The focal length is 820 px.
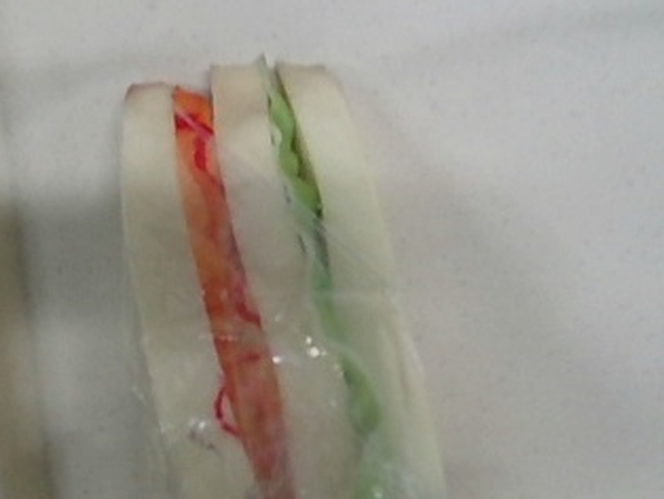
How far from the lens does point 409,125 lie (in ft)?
0.621

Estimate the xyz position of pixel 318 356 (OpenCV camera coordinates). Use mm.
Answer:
(-3, 19, 144)

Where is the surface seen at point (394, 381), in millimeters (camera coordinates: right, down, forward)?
(11, 23, 145)

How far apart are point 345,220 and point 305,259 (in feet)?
0.038

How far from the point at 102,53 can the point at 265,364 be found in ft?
0.288

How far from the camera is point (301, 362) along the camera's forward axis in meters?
0.143

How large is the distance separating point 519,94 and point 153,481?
0.429ft

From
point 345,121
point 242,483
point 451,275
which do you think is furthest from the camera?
point 451,275

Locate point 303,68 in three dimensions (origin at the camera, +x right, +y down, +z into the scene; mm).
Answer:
(-7, -41, 185)

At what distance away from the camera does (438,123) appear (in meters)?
0.189

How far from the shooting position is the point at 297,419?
0.460 feet

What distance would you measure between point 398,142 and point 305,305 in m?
0.059

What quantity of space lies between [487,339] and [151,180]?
0.298 ft

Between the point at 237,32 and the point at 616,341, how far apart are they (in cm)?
11.5

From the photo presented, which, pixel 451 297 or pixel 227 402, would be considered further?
pixel 451 297

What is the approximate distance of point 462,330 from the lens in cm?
19.9

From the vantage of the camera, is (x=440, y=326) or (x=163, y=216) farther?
(x=440, y=326)

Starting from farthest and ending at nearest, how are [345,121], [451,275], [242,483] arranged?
[451,275]
[345,121]
[242,483]

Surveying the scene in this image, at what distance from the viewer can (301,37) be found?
185mm

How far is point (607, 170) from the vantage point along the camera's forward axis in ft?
0.627

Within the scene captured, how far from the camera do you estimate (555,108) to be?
7.42 inches

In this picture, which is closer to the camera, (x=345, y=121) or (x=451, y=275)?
(x=345, y=121)

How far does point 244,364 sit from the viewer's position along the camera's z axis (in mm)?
143
